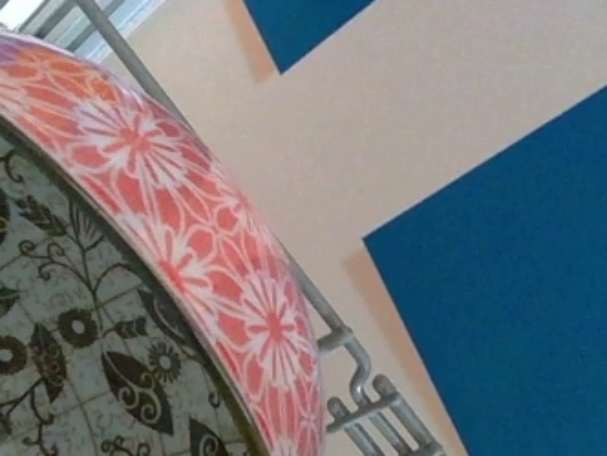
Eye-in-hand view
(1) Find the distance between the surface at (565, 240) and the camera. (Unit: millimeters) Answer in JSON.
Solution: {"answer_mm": 339}
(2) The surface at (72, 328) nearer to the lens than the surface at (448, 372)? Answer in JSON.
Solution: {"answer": true}
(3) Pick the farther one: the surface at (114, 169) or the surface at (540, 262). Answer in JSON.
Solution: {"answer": "surface at (540, 262)"}
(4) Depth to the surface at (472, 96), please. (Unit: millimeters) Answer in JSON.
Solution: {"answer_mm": 367}
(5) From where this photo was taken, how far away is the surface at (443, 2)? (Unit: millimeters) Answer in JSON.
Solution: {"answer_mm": 380}
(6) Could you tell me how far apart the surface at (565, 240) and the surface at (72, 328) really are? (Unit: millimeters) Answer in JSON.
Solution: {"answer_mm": 260}
